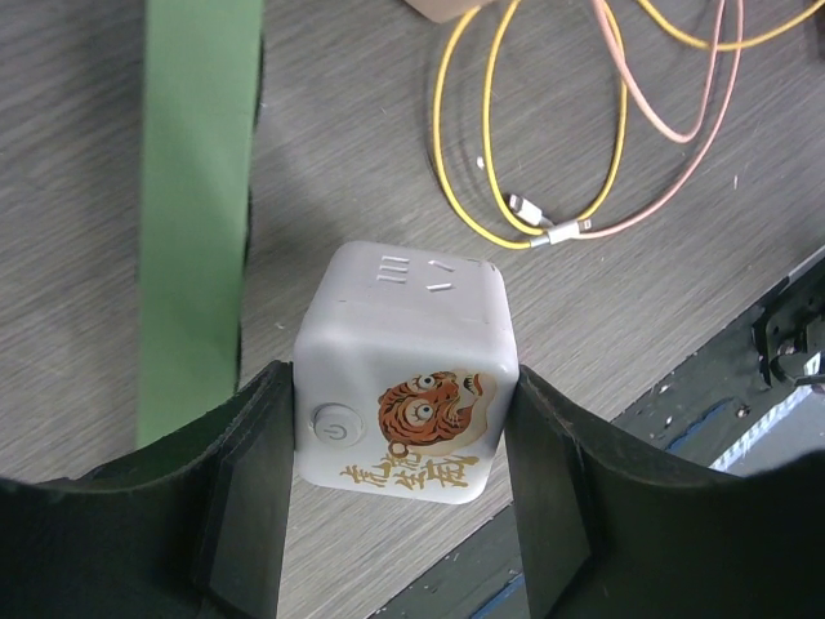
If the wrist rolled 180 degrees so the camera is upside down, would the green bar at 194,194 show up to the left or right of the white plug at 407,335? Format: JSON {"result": "right"}
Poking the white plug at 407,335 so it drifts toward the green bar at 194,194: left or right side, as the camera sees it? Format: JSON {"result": "right"}
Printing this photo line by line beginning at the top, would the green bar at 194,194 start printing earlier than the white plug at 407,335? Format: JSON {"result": "yes"}
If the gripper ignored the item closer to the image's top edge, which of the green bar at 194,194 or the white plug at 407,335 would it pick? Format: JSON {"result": "the white plug"}
